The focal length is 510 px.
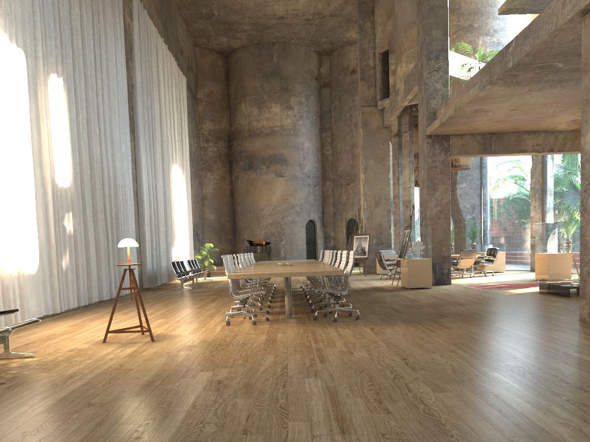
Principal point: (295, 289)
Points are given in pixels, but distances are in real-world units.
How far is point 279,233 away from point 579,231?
19.4m

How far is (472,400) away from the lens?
3.47 meters

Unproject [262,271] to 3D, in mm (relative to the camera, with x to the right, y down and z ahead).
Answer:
(-488, -270, 7585)

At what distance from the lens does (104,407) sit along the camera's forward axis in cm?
360

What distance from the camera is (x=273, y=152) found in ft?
85.5

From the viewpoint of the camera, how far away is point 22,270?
309 inches

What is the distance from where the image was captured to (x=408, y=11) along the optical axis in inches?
647

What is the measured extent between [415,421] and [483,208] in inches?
1132

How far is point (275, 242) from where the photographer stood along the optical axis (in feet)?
86.8

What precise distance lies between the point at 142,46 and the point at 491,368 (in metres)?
14.9

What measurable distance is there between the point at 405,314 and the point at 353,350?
2.85 m

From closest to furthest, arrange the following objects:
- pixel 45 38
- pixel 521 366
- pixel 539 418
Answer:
pixel 539 418
pixel 521 366
pixel 45 38

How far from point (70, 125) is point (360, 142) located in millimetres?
12655

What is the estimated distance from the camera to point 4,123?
7.63 metres

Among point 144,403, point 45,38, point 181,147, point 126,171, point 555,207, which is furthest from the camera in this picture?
point 555,207

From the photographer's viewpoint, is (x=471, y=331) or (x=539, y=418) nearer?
(x=539, y=418)

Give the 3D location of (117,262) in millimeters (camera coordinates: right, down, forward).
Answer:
(-4378, -658, 12472)

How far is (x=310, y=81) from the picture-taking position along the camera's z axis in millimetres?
26680

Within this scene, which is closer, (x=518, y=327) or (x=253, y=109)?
(x=518, y=327)

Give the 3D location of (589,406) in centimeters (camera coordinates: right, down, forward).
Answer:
(189, 75, 325)

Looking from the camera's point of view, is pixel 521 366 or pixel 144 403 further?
pixel 521 366

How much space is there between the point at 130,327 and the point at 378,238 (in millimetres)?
14740

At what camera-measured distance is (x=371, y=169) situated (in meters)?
19.8
